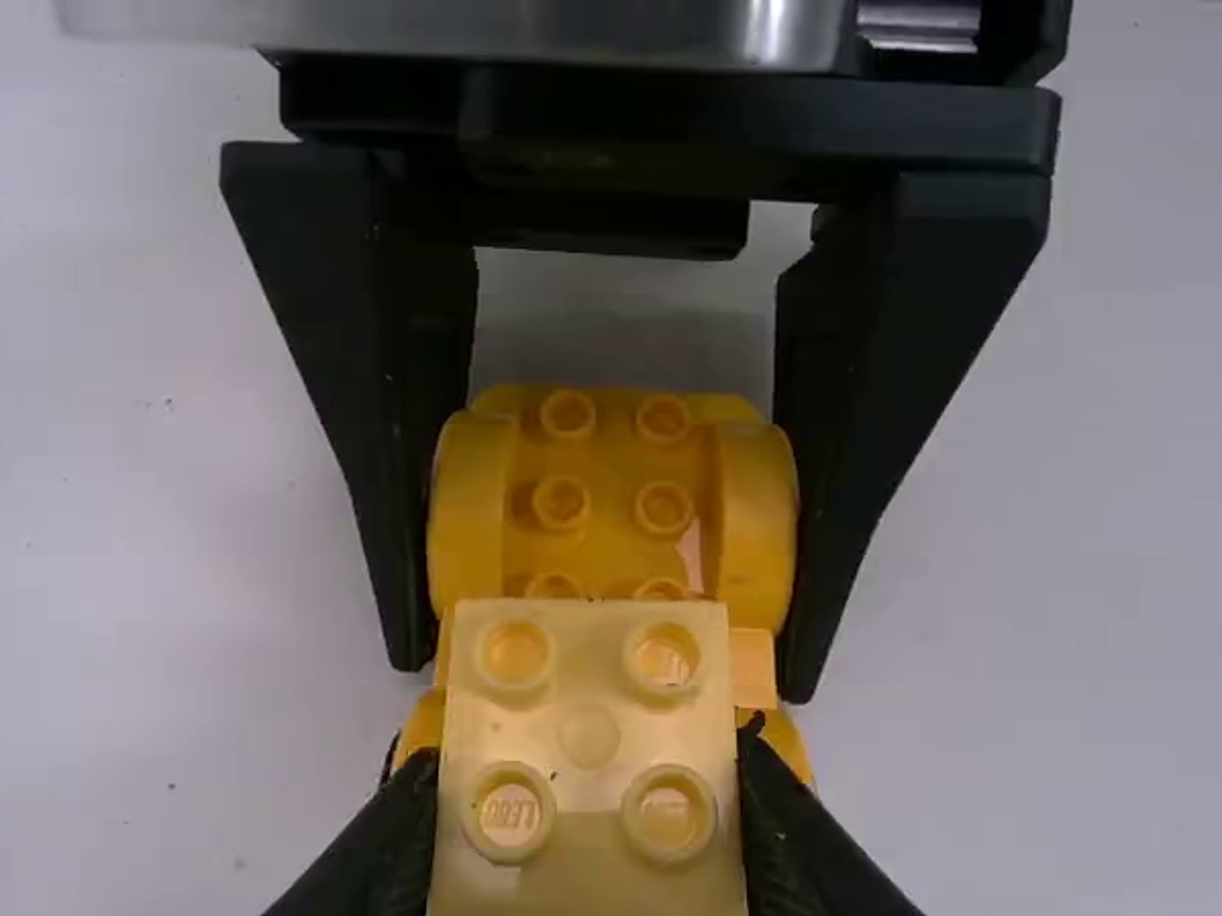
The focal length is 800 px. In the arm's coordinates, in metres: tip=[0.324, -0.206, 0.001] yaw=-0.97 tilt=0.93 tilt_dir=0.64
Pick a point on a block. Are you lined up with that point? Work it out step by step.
Block: at (588, 888)
Where the gripper would land if lowered vertically: (590, 786)
Gap right in the image ≈ 0.001 m
Gap up in the image ≈ -0.011 m
Image right, in the arm's axes = (cos(yaw), sin(yaw)) = (cos(-0.97), sin(-0.97)) = (0.565, -0.825)
Image up, in the arm's axes = (-sin(yaw), cos(yaw)) = (0.825, 0.565)
Move = gap right × image right + gap up × image up = 0.001 × (0.565, -0.825) + (-0.011) × (0.825, 0.565) = (-0.009, -0.007) m
New position = tip + move = (0.324, -0.206) + (-0.009, -0.007) = (0.315, -0.213) m
Length of the move = √((-0.009)² + (-0.007)²) = 0.011 m
Lined up (within 0.02 m)? 0.011 < 0.02, so yes
